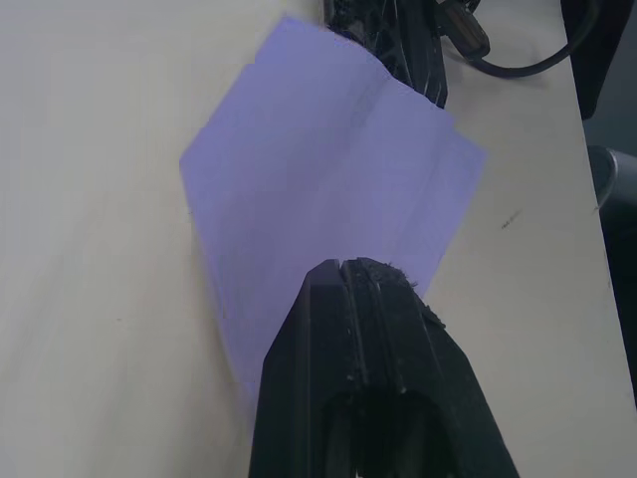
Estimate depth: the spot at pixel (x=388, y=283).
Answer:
73 millimeters.
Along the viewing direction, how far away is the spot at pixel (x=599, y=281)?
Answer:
153 millimeters.
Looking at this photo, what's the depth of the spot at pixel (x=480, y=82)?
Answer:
201 millimeters.
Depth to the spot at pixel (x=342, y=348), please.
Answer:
60 millimeters.
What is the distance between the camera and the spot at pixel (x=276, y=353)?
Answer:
66 millimeters.
